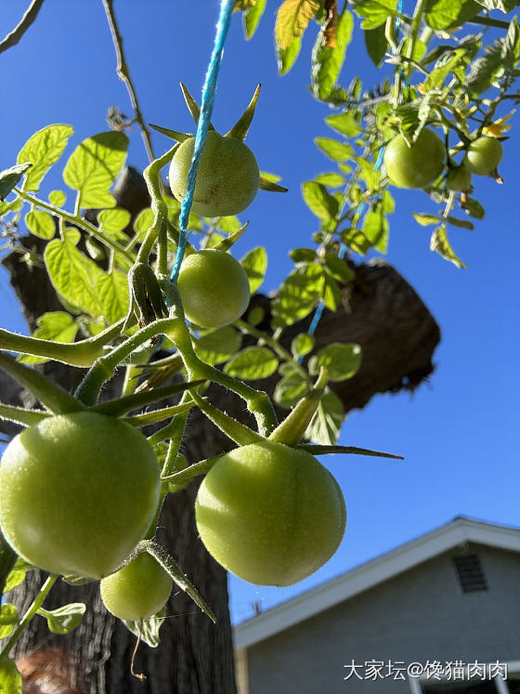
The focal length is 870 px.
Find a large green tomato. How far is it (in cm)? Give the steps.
Location: (269, 514)
Edges: (199, 490), (342, 536)
Span in the image = √((342 - 199)² + (536 - 490)²) = 150 px
Actual span ≈ 3.1 cm
Distance = focal length × actual span / span in the image = 870 × 3.1 / 150 = 18.0 cm
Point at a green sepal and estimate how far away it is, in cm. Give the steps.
Location: (344, 451)
Edges: (297, 447), (402, 456)
Span in the image = √((402 - 297)² + (456 - 447)²) = 105 px
Actual span ≈ 2.3 cm
Distance = focal length × actual span / span in the image = 870 × 2.3 / 105 = 19.1 cm
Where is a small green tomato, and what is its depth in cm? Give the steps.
Location: (216, 176)
Edges: (171, 163), (258, 186)
Span in the image = √((258 - 171)² + (186 - 163)²) = 90 px
Actual span ≈ 2.6 cm
Distance = focal length × actual span / span in the image = 870 × 2.6 / 90 = 25.1 cm
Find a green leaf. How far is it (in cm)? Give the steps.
Location: (330, 56)
Edges: (316, 97), (345, 10)
Span in the image = √((345 - 316)² + (97 - 10)²) = 92 px
Actual span ≈ 3.8 cm
Distance = focal length × actual span / span in the image = 870 × 3.8 / 92 = 35.9 cm
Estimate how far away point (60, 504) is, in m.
0.163
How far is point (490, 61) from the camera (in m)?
0.397
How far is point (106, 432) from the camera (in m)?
0.165
